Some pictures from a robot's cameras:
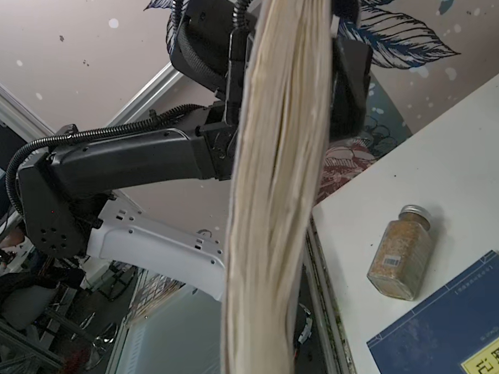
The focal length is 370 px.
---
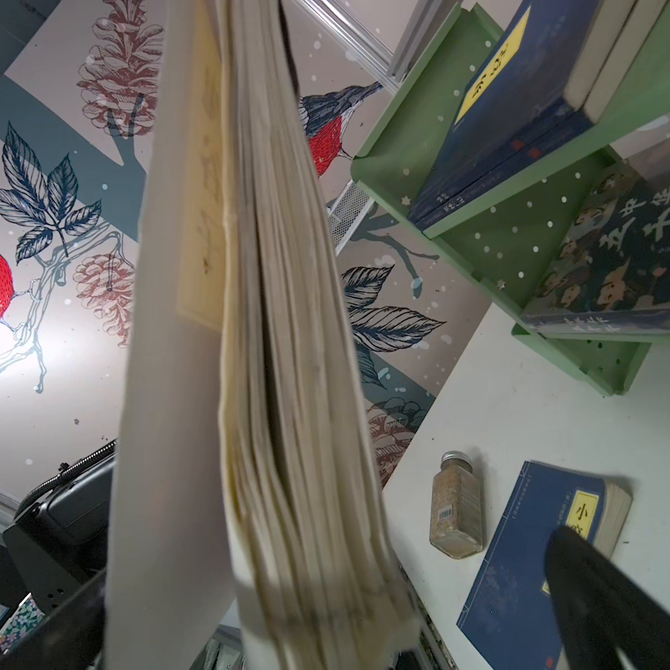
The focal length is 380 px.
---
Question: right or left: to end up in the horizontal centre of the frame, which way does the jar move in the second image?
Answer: Left

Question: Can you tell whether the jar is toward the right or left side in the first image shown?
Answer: Right

